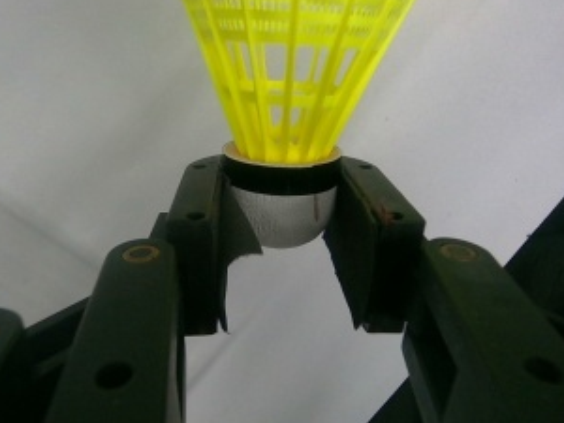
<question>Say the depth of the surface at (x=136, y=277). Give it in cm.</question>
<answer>6.8 centimetres.</answer>
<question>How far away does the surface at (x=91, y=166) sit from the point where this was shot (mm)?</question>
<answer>It's roughly 141 millimetres from the lens.</answer>
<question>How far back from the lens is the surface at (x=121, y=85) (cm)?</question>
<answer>Approximately 13.9 centimetres.</answer>
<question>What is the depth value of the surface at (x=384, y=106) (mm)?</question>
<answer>The camera is 170 millimetres from the surface at (x=384, y=106).</answer>
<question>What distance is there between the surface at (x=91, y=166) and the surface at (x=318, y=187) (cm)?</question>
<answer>About 9.1 centimetres apart.</answer>
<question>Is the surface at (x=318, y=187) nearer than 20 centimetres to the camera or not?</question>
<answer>yes</answer>
